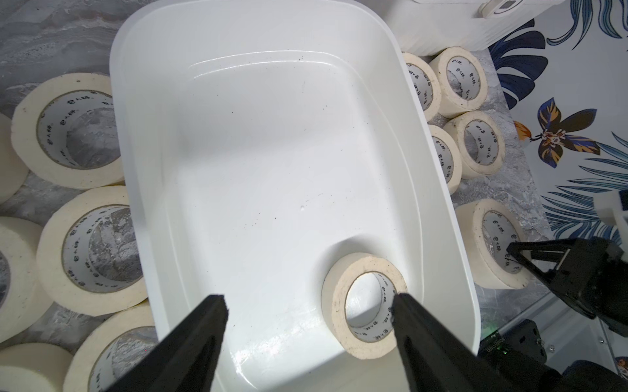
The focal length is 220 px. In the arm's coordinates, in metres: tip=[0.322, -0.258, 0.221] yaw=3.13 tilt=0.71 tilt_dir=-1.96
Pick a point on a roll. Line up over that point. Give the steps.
Roll: at (70, 94)
Going straight down, the gripper lands at: (262, 254)
Gap right in the picture ≈ -0.205 m
Gap up in the picture ≈ 0.161 m
Picture right, in the arm's axes = (cos(yaw), sin(yaw)) = (cos(3.13), sin(3.13)) = (-1.000, 0.012)
Picture up, in the arm's axes = (-sin(yaw), cos(yaw)) = (-0.012, -1.000)
Move = gap right · picture right + gap up · picture up = -0.205 · (-1.000, 0.012) + 0.161 · (-0.012, -1.000) = (0.203, -0.163) m
Goal = tip + move = (0.322, -0.258) + (0.203, -0.163) = (0.525, -0.421) m
Length of the move = √(0.203² + (-0.163)²) = 0.260 m
Lined up before moving (within 0.02 m)? 0.260 ≥ 0.02, so no
